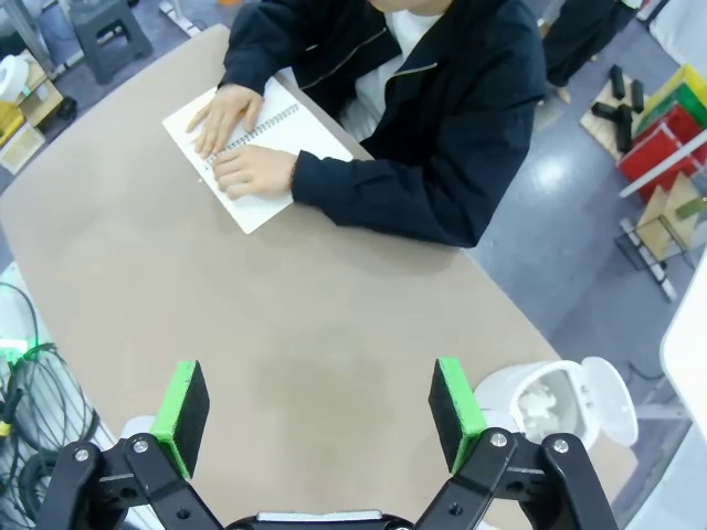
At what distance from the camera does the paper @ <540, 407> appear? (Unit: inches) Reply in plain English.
In camera coordinates, the paper @ <540, 407> has a depth of 18.7 inches.
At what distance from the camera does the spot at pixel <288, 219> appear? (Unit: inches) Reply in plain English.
In camera coordinates, the spot at pixel <288, 219> has a depth of 23.5 inches.
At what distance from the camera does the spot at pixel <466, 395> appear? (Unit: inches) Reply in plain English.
In camera coordinates, the spot at pixel <466, 395> has a depth of 4.4 inches.
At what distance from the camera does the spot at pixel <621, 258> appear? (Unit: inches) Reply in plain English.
In camera coordinates, the spot at pixel <621, 258> has a depth of 65.5 inches.
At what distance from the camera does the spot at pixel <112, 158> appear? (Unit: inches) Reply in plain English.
In camera coordinates, the spot at pixel <112, 158> has a depth of 23.6 inches.
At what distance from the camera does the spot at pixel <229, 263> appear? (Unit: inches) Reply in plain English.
In camera coordinates, the spot at pixel <229, 263> has a depth of 22.6 inches.
